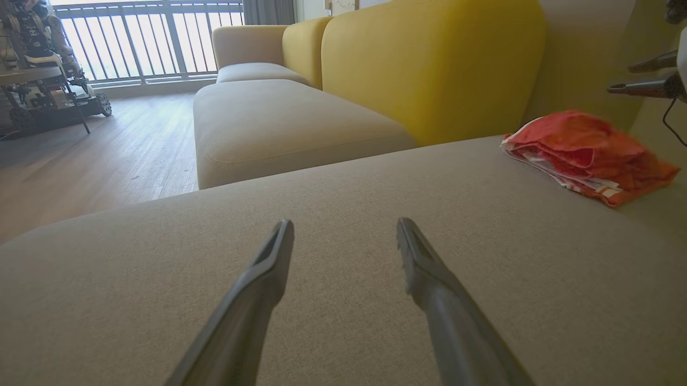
Prompt: Compute the depth of the point at (628,51) in camera coordinates. (in millimeters) Number only.
Response: 566

Prompt: Which is further into the scene, the point at (169,326) or the point at (622,185)?
Response: point at (622,185)

Prompt: How far does the camera sit from the point at (323,116), in millimeters? Number only.
Response: 772

Prompt: Give the depth of the point at (297,163) relative to the camera. (in millimeters) Number only.
Response: 613

